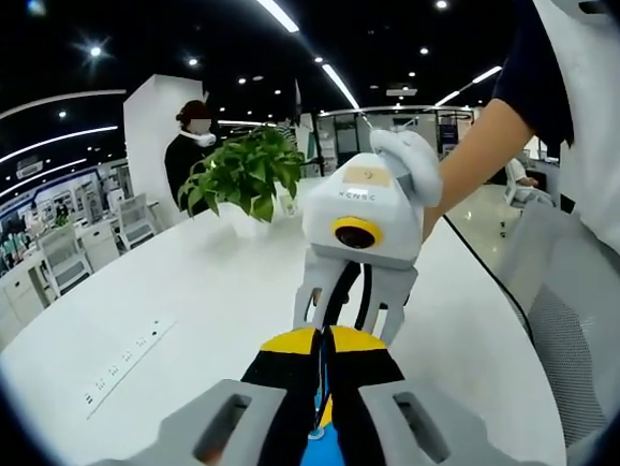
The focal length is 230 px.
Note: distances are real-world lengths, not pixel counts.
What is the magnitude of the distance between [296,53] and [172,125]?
91.91 inches

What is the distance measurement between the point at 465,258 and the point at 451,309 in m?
0.17

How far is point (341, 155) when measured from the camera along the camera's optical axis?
540.6 centimetres

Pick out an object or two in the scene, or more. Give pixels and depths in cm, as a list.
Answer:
- potted plant (247, 171): 55.8 cm

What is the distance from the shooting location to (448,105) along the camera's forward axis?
14.372 ft

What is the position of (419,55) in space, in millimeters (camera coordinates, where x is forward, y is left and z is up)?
(2958, -2077, 3403)

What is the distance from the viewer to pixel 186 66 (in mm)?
2398

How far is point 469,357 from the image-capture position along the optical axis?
0.20 metres

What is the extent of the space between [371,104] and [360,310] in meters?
5.92

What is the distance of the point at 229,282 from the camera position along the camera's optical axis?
0.46 m

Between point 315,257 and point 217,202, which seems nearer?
point 315,257

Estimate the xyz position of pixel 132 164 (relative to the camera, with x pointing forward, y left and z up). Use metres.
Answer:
(2.596, 2.776, 1.013)

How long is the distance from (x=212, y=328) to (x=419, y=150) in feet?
1.22

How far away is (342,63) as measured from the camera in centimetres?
349.7

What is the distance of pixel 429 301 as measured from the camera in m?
0.31

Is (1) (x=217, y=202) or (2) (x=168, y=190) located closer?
(1) (x=217, y=202)

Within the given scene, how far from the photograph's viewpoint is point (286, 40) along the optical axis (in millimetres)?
2504

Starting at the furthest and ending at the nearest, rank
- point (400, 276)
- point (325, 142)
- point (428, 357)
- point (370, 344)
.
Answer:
point (325, 142)
point (428, 357)
point (400, 276)
point (370, 344)
